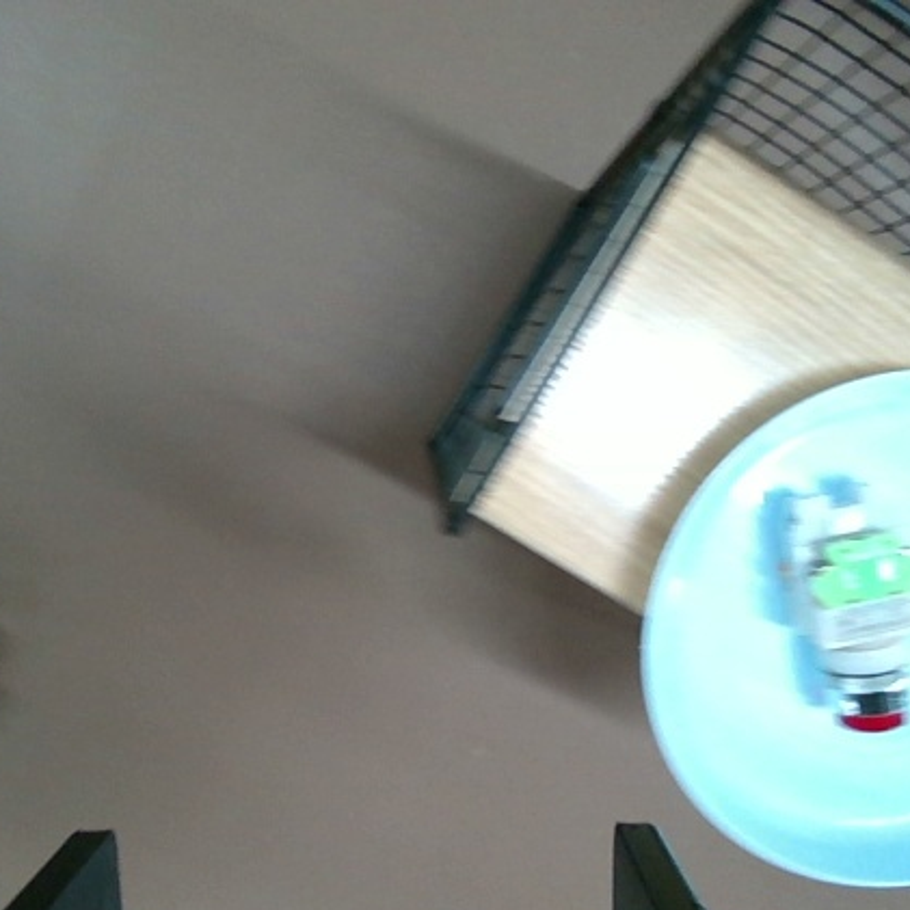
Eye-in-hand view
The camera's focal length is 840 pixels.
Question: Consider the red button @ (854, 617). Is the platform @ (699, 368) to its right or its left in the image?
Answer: Left.

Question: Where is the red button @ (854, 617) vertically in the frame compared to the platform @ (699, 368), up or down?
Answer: Down.

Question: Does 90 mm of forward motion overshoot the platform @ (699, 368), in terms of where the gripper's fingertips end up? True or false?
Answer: False.

